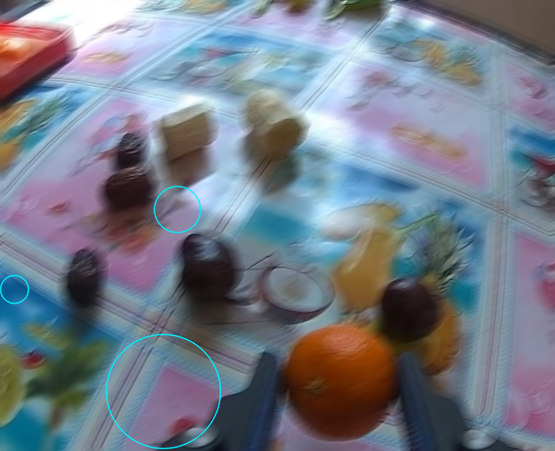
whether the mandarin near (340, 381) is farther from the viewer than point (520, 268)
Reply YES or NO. NO
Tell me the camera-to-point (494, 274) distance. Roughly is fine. 0.19 metres
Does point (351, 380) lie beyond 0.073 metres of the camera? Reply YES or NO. YES
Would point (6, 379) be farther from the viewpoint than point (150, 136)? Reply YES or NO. NO
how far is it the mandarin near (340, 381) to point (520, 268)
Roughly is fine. 0.16 metres
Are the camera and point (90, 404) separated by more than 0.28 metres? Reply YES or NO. NO
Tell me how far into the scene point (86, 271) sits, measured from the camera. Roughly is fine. 0.16 metres
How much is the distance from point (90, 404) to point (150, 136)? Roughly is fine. 0.17 metres
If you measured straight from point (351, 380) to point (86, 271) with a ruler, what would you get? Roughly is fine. 0.12 metres
